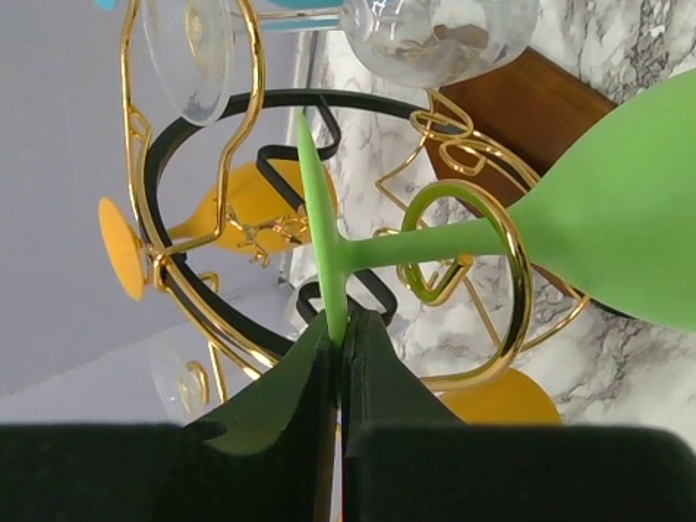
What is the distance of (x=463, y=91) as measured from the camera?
17.33 inches

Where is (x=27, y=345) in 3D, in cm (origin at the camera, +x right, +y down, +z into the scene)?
(-34.5, 9.0, 63.2)

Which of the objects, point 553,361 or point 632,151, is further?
point 553,361

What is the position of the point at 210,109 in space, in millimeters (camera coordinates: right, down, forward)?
(-51, -57, 215)

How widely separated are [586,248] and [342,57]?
46.9cm

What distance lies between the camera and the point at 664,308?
146 mm

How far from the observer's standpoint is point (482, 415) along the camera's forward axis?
319 millimetres

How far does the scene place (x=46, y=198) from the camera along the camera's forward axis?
54.8 centimetres

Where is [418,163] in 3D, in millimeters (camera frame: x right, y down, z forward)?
(65, -89, 524)

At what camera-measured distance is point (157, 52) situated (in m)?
0.228

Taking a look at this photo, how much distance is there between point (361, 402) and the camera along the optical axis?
8.5 centimetres

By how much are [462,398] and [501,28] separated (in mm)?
201

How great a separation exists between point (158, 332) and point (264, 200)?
0.377m

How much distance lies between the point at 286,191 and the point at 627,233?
21.9 centimetres

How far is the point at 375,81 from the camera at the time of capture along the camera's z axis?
535 millimetres

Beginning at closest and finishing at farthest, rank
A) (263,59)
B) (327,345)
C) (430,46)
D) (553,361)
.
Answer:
(327,345) < (263,59) < (430,46) < (553,361)

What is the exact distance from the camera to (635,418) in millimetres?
427

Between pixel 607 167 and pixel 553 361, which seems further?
pixel 553 361

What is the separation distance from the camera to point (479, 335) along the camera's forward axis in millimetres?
530

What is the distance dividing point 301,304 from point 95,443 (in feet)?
0.772

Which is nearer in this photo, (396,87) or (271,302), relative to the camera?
(396,87)

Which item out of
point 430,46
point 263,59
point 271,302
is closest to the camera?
point 263,59

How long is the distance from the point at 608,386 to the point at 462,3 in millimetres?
321
